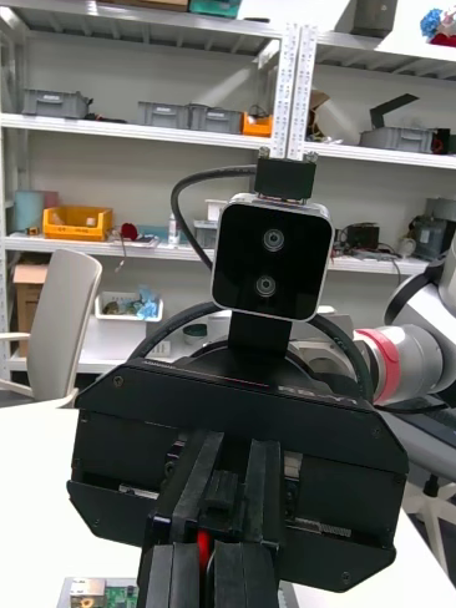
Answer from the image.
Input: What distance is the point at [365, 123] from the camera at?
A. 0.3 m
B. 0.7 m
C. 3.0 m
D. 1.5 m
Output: C
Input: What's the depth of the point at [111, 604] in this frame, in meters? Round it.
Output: 0.4 m
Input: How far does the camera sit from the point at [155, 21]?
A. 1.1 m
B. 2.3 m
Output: B
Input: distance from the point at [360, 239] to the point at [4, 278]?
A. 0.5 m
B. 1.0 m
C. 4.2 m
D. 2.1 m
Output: D
